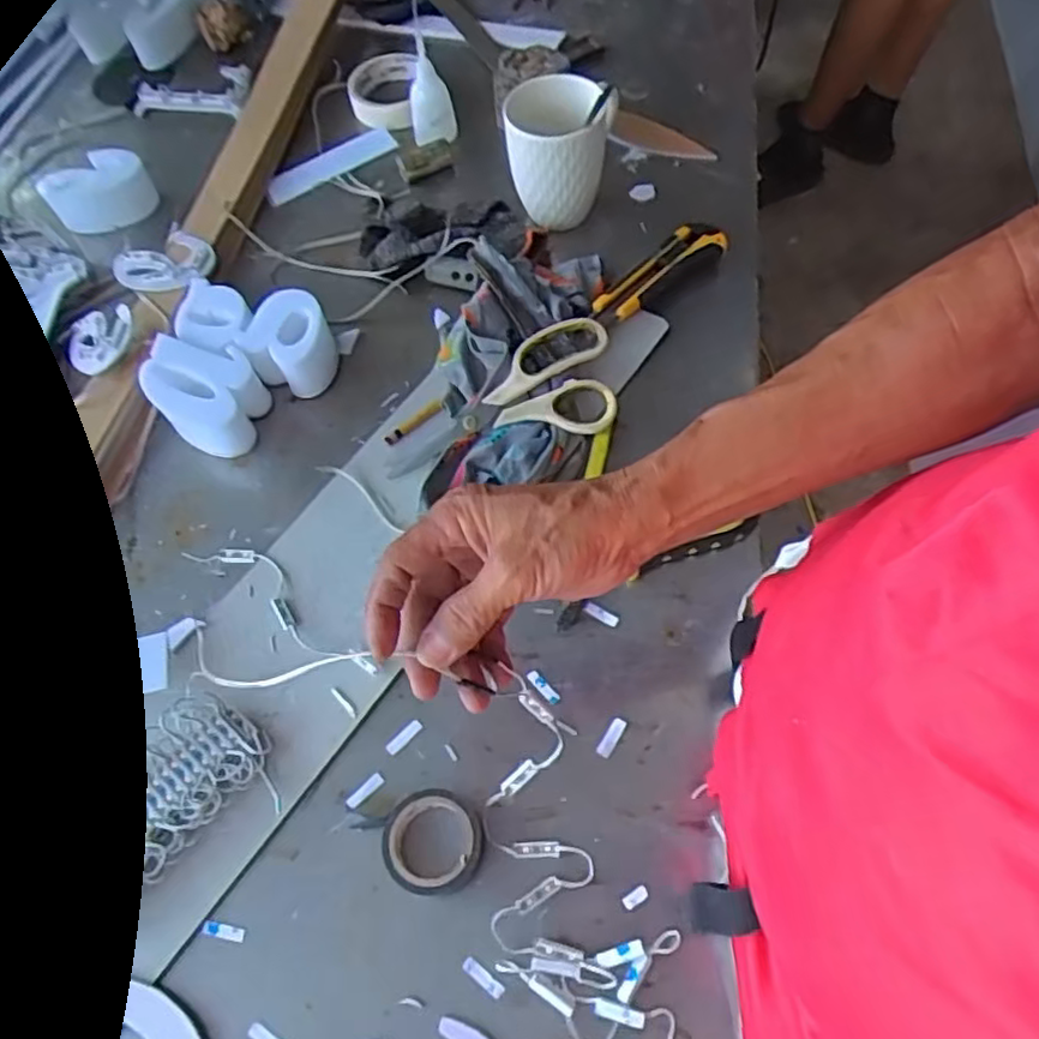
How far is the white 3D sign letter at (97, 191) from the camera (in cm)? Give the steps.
Opposite edges: (55, 215), (146, 167)
Physical span: about 9.8 cm
Span in pixels = sqrt((146 - 55)^2 + (215 - 167)^2) = 103 px
Focal length: about 780 px
Depth = focal length * physical span / span in pixels = 780 * 9.8 / 103 = 74.2 cm
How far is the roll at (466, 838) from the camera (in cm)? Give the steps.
Opposite edges: (433, 789), (433, 895)
Physical span: about 6.2 cm
Span in pixels = 895 - 789 = 106 px
Depth = focal length * physical span / span in pixels = 780 * 6.2 / 106 = 45.6 cm
